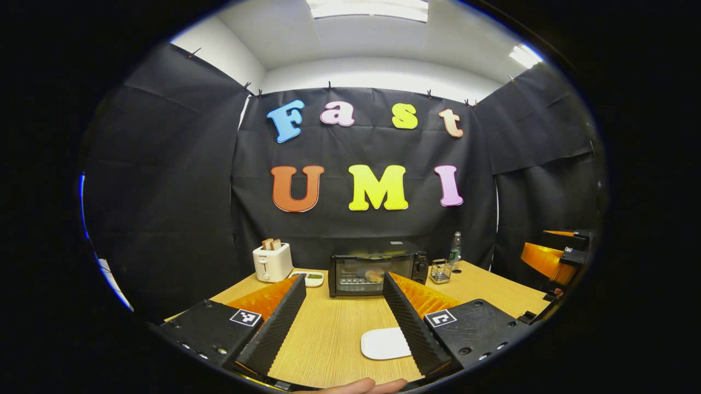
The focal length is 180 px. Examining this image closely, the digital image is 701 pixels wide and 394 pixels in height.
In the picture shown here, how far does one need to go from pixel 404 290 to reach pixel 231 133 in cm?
113.8

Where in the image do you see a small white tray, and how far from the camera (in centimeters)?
[312, 278], 65.8 centimeters

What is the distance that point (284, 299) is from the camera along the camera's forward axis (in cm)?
9.3

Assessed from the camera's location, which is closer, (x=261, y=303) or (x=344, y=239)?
(x=261, y=303)

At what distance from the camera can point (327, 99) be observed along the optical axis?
102.5cm

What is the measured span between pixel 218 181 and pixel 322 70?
1.26 m

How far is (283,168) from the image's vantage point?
3.095ft

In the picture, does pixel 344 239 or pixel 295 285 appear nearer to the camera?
pixel 295 285

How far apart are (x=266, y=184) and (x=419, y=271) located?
0.89 m

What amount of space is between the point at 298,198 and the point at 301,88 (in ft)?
3.16

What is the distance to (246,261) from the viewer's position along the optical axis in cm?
83.8

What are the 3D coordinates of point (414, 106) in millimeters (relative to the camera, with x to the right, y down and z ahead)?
(482, -768, 1021)

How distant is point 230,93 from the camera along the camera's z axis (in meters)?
0.72

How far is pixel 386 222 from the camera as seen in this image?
932 millimetres

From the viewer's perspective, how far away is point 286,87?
1042 millimetres

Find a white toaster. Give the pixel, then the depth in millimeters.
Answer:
(271,262), 581 millimeters

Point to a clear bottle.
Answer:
(454, 250)

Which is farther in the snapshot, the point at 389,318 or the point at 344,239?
the point at 344,239

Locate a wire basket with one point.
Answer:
[440, 271]

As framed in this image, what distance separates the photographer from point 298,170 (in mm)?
961

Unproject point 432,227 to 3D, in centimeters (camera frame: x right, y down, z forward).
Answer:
(48.2, 17.4, 90.6)
